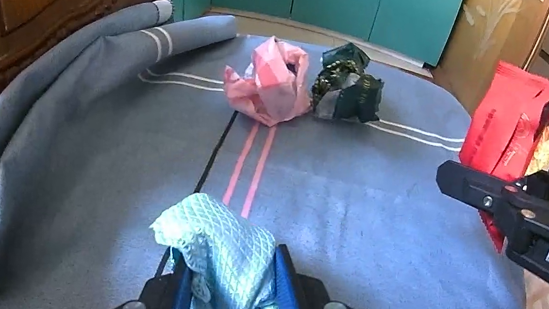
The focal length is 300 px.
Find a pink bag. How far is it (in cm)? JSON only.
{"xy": [270, 94], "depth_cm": 20.7}
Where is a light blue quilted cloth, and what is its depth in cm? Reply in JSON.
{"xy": [229, 253], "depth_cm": 10.6}
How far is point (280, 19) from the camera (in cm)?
137.0
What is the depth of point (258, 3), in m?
1.327
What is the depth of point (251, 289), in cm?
10.0
